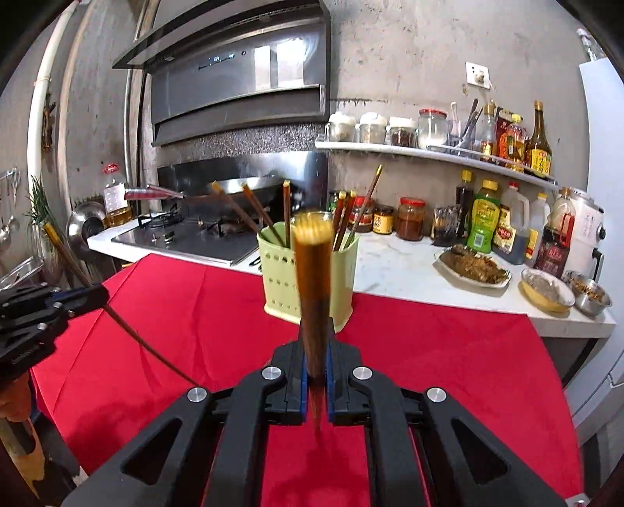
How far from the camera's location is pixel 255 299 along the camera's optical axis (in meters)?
0.43

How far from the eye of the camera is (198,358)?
0.974ft

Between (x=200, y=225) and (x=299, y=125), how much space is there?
0.49m

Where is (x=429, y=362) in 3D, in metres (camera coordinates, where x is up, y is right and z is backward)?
(-0.137, 0.163, -0.293)

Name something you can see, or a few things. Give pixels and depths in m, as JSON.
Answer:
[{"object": "white counter", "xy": [410, 281], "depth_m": 0.506}, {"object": "red cloth", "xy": [449, 351], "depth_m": 0.308}, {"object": "pale green utensil holder", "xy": [280, 280], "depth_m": 0.359}, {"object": "gas stove", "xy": [195, 238], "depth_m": 0.700}]

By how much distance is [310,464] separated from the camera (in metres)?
0.18

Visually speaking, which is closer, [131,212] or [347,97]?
[347,97]

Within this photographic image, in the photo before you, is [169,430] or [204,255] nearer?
[169,430]

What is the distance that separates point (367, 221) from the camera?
0.77m

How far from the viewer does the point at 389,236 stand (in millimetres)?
761

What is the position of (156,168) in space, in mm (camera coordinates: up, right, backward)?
(537, -867, -1027)

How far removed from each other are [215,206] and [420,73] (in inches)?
30.69

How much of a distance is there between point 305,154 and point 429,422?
86.6 centimetres

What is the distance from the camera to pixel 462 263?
513 millimetres

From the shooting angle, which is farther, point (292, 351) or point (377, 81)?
point (377, 81)

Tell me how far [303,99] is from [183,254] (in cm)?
63.1

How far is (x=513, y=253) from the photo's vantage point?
57.9 cm

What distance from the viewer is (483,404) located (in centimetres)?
21.4
